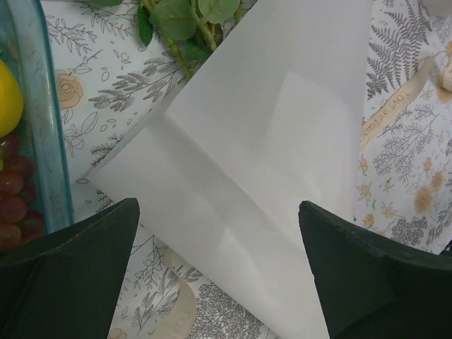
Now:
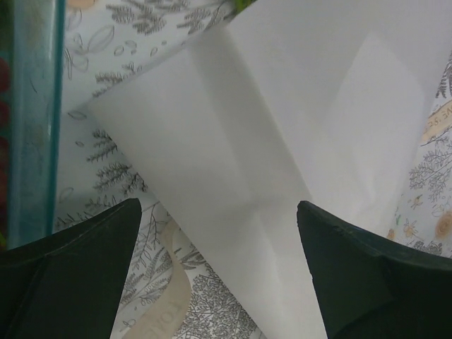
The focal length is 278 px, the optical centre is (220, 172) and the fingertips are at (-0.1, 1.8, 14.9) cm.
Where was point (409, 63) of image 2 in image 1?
[328, 85]
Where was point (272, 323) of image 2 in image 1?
[266, 313]
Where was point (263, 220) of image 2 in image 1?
[232, 231]
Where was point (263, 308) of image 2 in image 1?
[255, 301]
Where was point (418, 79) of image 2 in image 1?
[338, 95]
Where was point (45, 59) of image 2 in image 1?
[53, 146]
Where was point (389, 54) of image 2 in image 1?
[308, 82]
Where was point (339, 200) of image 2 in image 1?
[291, 205]
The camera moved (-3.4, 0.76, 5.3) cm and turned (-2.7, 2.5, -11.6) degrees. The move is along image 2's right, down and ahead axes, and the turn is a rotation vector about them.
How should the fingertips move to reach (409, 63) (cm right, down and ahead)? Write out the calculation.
In image 1: (328, 85)
Lens distortion: small
Without the rotation = (328, 85) rotated by (2.7, -2.5, 11.6) degrees = (332, 94)
Parallax in x = 332 - 409 = -77 px
Pixels from centre = 332 - 220 = 112 px
Depth = (focal length * move right - pixels from centre * move ahead) / parallax = (278 * (-3.4) - 112 * 5.3) / (-77) = (-945.2 - 593.6) / (-77) = -1538.8 / (-77) = 20.0 cm
Right of the camera ~ 13.8 cm
Down from the camera ~ -7.9 cm
From the fingertips = (right, down, depth) - fingertips = (13.8, -7.9, 20.0) - (-0.1, 1.8, 14.9) = (13.9, -9.7, 5.1) cm
If I closed now, would that point be between the fingertips? no
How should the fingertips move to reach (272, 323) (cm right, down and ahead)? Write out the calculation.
In image 1: (266, 313)
Lens distortion: small
Without the rotation = (266, 313) rotated by (2.7, -2.5, 11.6) degrees = (226, 301)
Parallax in x = 226 - 272 = -46 px
Pixels from centre = 226 - 220 = 6 px
Depth = (focal length * move right - pixels from centre * move ahead) / parallax = (278 * (-3.4) - 6 * 5.3) / (-46) = (-945.2 - 31.8) / (-46) = -977 / (-46) = 21.2 cm
Right of the camera ~ 4.0 cm
Down from the camera ~ 11.7 cm
From the fingertips = (right, down, depth) - fingertips = (4.0, 11.7, 21.2) - (-0.1, 1.8, 14.9) = (4.1, 9.9, 6.3) cm
If I closed now, would that point be between the fingertips? no
